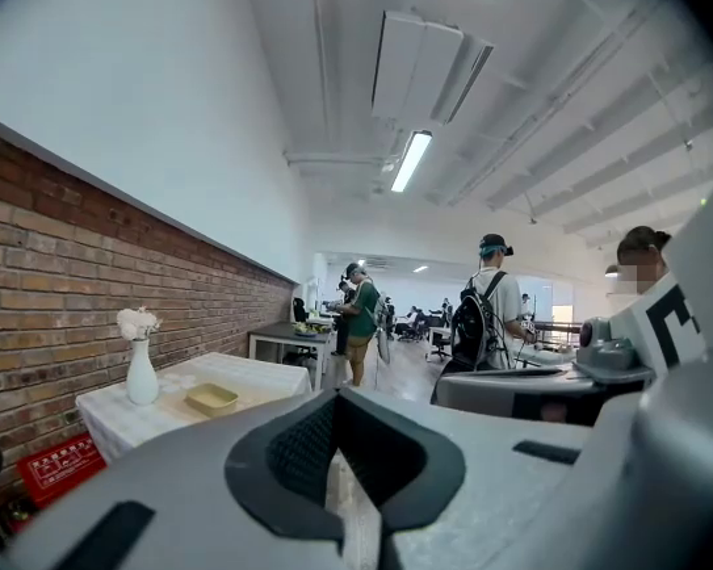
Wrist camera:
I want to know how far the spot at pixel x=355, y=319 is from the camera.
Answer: Around 239.2 cm.
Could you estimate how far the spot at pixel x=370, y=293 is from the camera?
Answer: The camera is 246.4 cm from the spot at pixel x=370, y=293.
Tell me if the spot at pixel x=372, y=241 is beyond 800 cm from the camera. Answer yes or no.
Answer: no
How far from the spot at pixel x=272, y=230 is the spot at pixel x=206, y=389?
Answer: Just about 179.3 cm.
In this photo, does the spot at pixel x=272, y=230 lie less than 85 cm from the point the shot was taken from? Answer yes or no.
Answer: no
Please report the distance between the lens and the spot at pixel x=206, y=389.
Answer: Around 53.8 cm.
